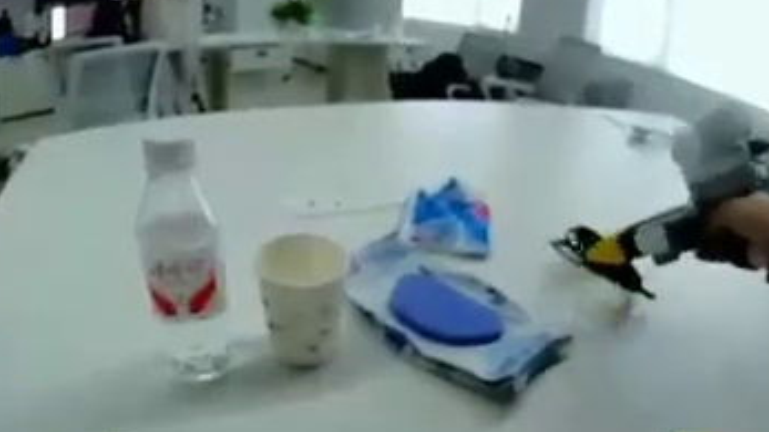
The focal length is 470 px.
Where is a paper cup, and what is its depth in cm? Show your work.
Pixel: (300, 266)
Edge pixels: (302, 233), (302, 366)
Span in pixels = 366 - 233 = 133 px
Actual span ≈ 10.0 cm
Distance from the camera = focal length * actual span / span in pixels = 470 * 10.0 / 133 = 35.3 cm
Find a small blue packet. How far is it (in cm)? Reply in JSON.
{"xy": [448, 220], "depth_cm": 51.8}
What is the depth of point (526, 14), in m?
2.93
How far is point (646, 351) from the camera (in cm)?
38.2
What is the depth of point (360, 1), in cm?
496.4
